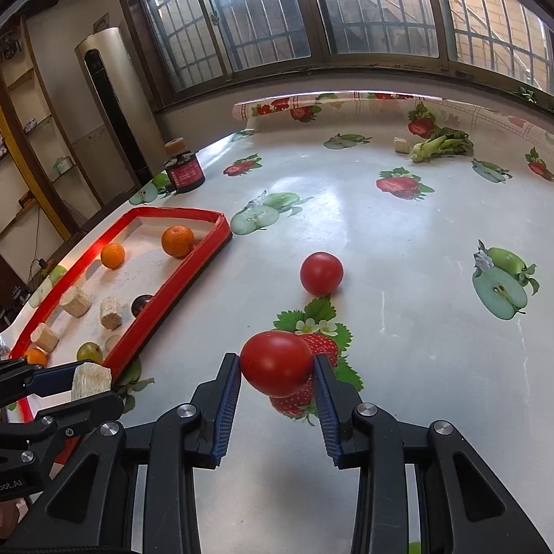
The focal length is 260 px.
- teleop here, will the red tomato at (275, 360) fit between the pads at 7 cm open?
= Yep.
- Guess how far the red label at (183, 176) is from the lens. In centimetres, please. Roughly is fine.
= 38
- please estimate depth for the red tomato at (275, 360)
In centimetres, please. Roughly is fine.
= 11
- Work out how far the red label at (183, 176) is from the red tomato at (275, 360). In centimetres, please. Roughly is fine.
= 38
